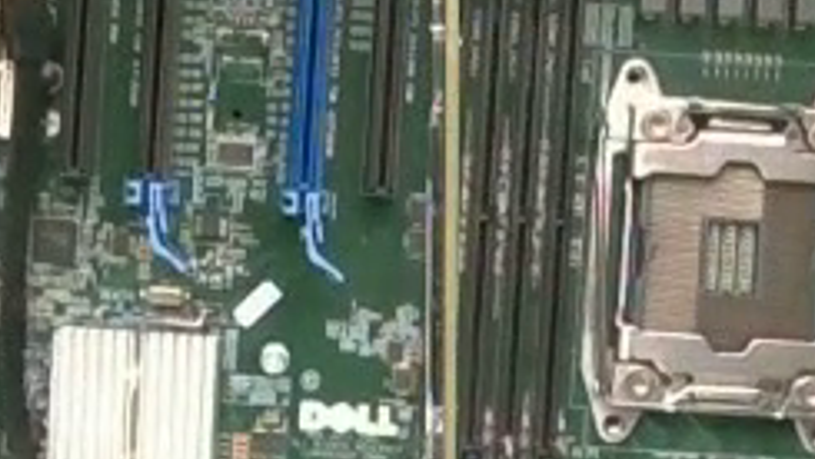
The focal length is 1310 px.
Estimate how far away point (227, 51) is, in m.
0.35
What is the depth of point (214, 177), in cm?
35.5
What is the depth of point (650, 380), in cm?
35.0
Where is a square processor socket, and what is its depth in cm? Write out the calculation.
Position in the image: (730, 207)
Opposite edges: (720, 412), (736, 103)
Span in the image = √((736 - 720)² + (412 - 103)²) = 309 px
True span ≈ 8.3 cm
Distance from the camera = focal length × true span / span in the image = 1310 × 8.3 / 309 = 35.2 cm
